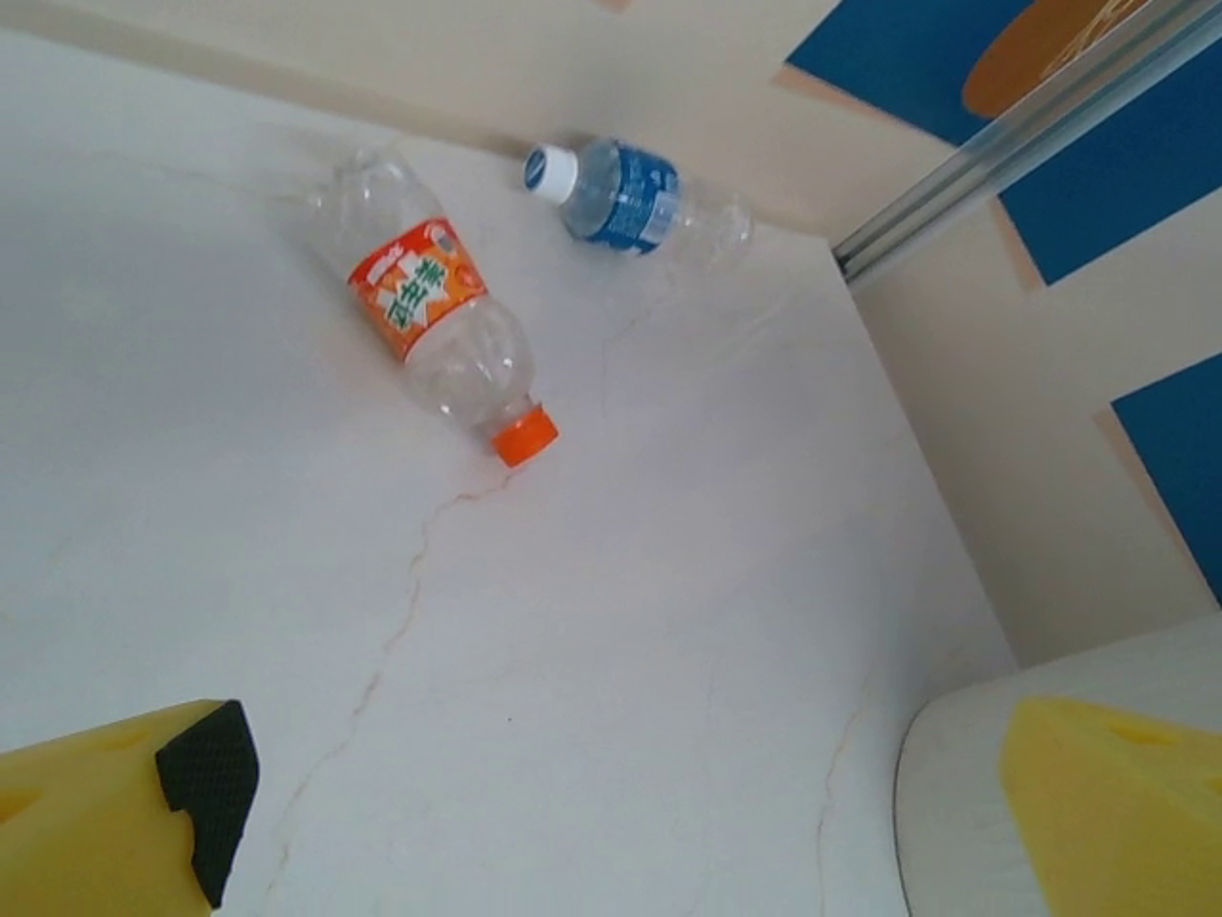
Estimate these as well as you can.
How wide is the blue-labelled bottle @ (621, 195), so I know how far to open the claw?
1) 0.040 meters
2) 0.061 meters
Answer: 2
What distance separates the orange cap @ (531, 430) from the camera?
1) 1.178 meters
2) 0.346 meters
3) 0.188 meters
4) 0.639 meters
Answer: 2
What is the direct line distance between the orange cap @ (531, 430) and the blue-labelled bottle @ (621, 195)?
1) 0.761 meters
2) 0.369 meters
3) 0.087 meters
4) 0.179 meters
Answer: 4
